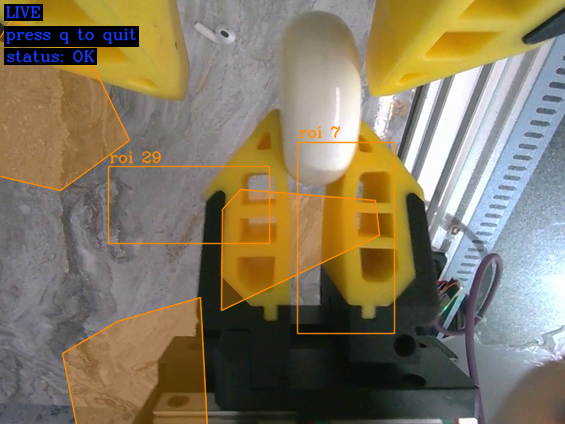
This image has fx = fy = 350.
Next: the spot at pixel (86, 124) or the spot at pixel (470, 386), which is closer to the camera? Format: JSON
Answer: {"result": "spot at pixel (470, 386)"}
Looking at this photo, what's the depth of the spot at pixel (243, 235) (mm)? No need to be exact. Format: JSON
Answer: {"result_mm": 101}
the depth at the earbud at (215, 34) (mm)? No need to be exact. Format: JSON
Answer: {"result_mm": 268}
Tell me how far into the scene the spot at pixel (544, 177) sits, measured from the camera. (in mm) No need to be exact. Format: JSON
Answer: {"result_mm": 337}
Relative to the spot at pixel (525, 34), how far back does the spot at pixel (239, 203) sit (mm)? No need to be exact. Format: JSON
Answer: {"result_mm": 39}
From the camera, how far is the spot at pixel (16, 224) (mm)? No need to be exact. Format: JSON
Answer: {"result_mm": 361}
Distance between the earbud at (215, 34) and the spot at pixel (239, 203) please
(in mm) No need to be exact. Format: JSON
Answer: {"result_mm": 220}
